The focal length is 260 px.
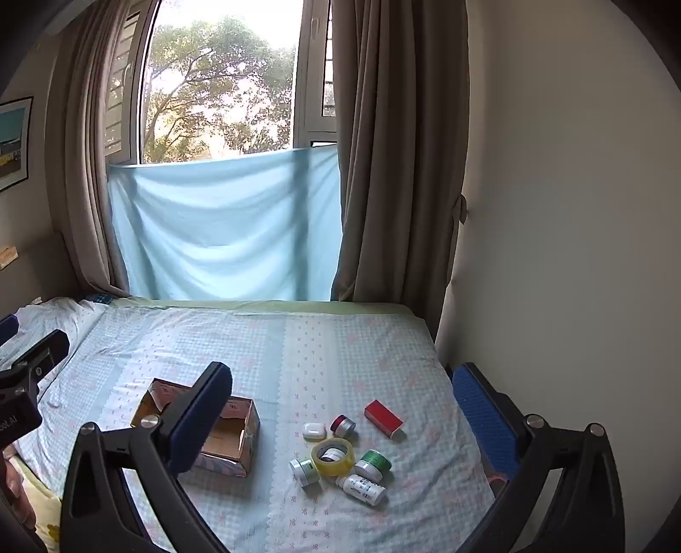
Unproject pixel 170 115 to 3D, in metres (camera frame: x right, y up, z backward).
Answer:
(-0.844, 0.866, -0.851)

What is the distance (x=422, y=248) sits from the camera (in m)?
1.029

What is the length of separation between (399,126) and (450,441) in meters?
1.000

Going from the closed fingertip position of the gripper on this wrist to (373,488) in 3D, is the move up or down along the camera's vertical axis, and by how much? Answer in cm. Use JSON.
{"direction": "down", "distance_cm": 37.5}

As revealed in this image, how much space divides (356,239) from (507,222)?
21.81 inches

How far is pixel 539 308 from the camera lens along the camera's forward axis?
1.786 feet

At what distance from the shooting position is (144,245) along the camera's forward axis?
3.687 ft

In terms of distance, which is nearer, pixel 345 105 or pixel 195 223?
pixel 345 105

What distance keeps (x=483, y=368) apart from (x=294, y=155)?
3.682 feet

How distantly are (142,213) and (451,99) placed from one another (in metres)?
1.523

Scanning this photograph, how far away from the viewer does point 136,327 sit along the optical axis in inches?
33.96

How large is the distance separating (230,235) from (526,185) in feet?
3.972

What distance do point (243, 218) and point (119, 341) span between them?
797 mm

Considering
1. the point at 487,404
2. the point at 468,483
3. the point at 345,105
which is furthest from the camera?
the point at 345,105

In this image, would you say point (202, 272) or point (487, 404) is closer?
point (487, 404)

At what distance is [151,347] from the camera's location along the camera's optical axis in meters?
0.788

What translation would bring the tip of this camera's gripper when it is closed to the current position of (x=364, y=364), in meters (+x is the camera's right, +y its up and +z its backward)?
(0.074, -0.196, -0.682)

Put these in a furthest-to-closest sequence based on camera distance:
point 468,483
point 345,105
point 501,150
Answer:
point 345,105 > point 501,150 > point 468,483

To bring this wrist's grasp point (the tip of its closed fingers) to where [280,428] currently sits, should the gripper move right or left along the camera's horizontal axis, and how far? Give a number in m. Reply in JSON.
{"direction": "left", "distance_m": 0.161}

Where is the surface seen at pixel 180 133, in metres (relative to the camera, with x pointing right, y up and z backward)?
(-0.779, 0.766, -0.911)

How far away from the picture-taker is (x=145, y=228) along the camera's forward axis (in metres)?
1.078

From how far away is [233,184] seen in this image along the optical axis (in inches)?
40.85

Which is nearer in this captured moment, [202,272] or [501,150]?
[501,150]

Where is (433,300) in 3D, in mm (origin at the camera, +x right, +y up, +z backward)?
(399, -40, -1083)

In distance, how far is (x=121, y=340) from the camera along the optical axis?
30.79 inches

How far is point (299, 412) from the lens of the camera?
0.649 meters

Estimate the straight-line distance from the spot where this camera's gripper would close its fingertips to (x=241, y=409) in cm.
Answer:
58.3
